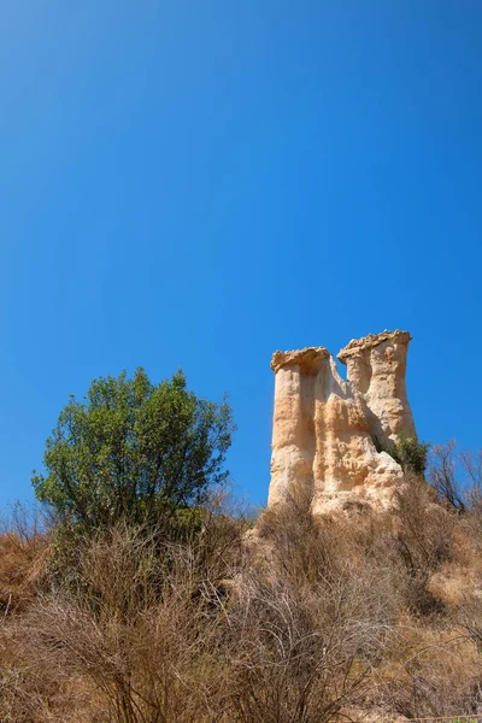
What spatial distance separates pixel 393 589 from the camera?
354 inches

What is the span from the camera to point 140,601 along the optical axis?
4.17 metres

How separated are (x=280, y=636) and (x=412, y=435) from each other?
2130 centimetres

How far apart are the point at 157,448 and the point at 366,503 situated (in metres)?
9.53

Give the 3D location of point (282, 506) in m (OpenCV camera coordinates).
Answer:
(1.29, 4.49, 15.49)

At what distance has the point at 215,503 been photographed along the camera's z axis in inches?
392

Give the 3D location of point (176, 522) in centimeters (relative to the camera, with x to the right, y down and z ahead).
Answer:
(-136, 340, 1060)

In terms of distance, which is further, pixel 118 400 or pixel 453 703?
pixel 118 400

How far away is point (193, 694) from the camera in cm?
329

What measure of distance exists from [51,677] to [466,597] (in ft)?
27.1

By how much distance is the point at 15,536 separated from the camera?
12.7 m

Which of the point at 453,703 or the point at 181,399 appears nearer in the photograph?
the point at 453,703

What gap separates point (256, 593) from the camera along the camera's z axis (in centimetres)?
393

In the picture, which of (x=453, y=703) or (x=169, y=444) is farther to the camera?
(x=169, y=444)

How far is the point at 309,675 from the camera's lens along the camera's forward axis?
3.46 m

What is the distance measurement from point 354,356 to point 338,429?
6490 millimetres

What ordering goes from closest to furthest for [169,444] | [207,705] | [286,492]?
[207,705] → [169,444] → [286,492]

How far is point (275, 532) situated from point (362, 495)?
18.1ft

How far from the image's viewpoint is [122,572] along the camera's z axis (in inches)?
169

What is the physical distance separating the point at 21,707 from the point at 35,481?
8.02 metres

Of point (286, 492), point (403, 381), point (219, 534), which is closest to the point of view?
point (219, 534)

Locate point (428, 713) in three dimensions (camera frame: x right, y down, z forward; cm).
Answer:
(192, 361, 513)

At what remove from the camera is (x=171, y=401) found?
1201 centimetres
